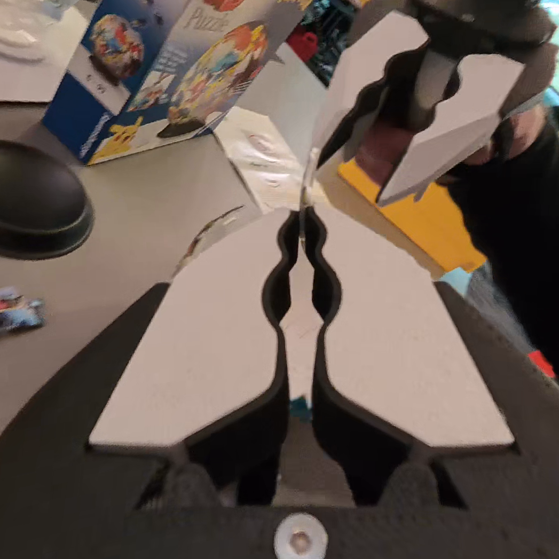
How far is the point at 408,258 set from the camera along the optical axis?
0.329ft

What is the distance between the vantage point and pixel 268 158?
532mm

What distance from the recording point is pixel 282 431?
77 millimetres

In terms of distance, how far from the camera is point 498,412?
6.7 centimetres

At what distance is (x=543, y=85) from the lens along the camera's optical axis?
0.175m

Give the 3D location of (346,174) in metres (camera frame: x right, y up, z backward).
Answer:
(0.109, 0.170, -0.666)

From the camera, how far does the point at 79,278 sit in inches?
10.54

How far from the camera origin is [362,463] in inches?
2.86

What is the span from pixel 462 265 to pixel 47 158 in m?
0.624

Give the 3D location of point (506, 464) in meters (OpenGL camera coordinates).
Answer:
(0.032, -0.026, -0.061)

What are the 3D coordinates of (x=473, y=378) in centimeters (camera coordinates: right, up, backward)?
(3.3, -1.6, -7.3)

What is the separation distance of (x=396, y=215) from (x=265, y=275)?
628mm

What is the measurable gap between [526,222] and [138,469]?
325 mm

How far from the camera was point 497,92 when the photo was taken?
0.171m

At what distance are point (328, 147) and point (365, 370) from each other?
11.1 centimetres

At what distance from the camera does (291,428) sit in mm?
307
